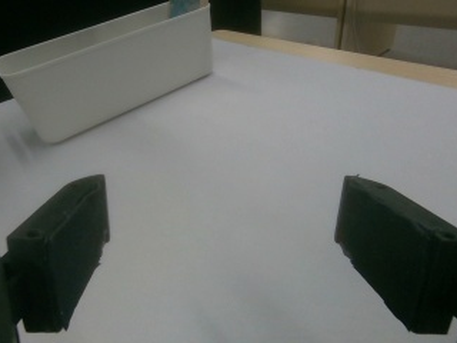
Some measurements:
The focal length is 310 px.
Question: How far does the camera sit from the white bin located at (83, 76)?
Answer: 35.5 cm

Question: What does the white bin located at (83, 76) measure lengthwise?
Answer: 25.5 cm

